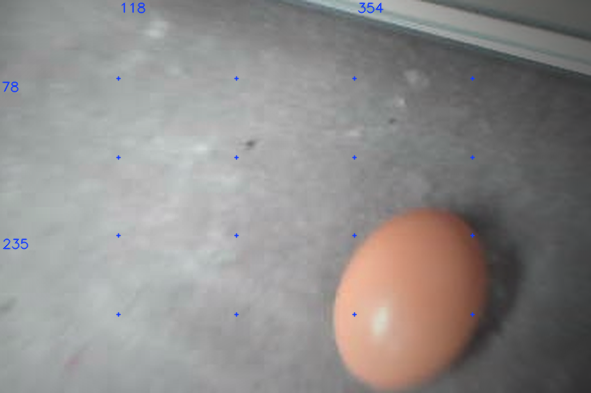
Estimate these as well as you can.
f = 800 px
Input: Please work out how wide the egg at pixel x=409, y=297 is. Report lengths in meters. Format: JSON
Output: {"answer_m": 0.045}
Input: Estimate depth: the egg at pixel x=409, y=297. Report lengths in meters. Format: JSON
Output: {"answer_m": 0.240}
